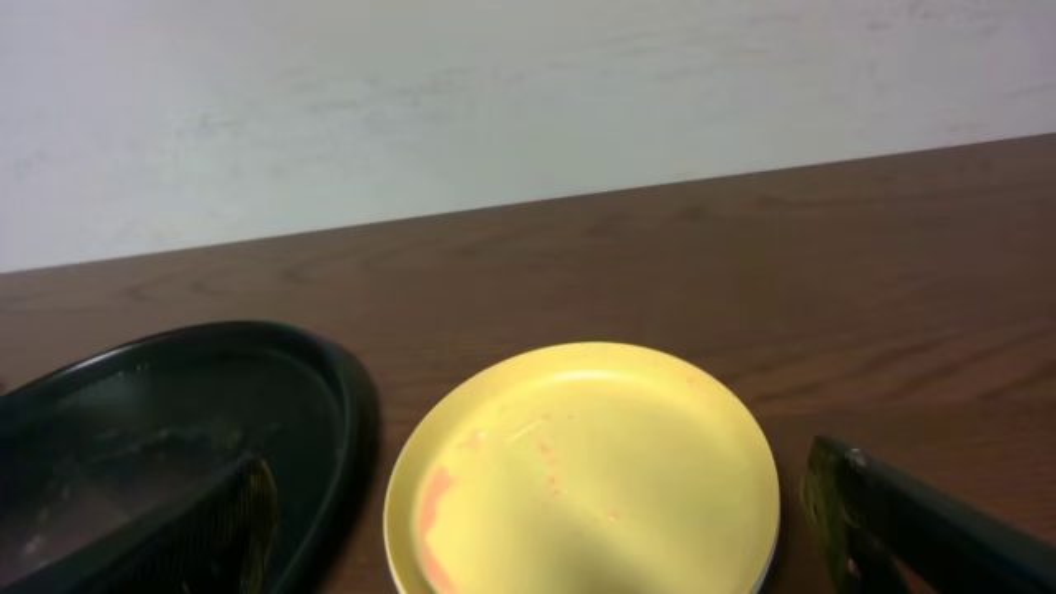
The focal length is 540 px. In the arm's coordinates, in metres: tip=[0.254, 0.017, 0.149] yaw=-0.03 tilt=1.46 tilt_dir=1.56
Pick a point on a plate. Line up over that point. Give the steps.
Plate: pixel (584, 479)
Where the gripper would land: below the image
Offset right in the image ≈ 0.004 m
Offset up in the image ≈ 0.125 m
Image right, in the arm's axes = (cos(yaw), sin(yaw)) = (cos(-0.03), sin(-0.03)) = (1.000, -0.030)
Image up, in the arm's axes = (-sin(yaw), cos(yaw)) = (0.030, 1.000)
Move = offset right × image right + offset up × image up = 0.004 × (1.000, -0.030) + 0.125 × (0.030, 1.000) = (0.008, 0.125) m
Target = tip + move = (0.254, 0.017) + (0.008, 0.125) = (0.262, 0.142) m
Length of the move = √(0.008² + 0.125²) = 0.125 m
Already lined up (within 0.02 m)? 0.125 ≥ 0.02, so no
